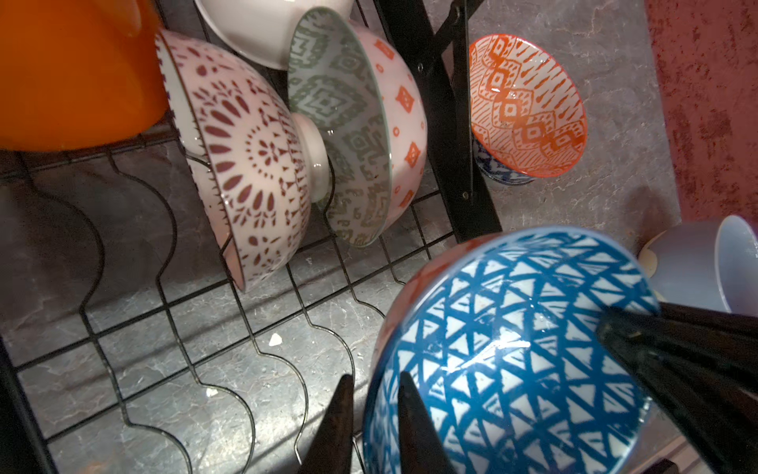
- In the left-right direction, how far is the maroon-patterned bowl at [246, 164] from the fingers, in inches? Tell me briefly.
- From here, 1.8 in to the left.
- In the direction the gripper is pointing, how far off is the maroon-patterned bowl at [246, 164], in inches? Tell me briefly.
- Approximately 1.3 in.
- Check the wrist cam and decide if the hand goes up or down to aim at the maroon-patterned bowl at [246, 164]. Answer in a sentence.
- Nudge it up.
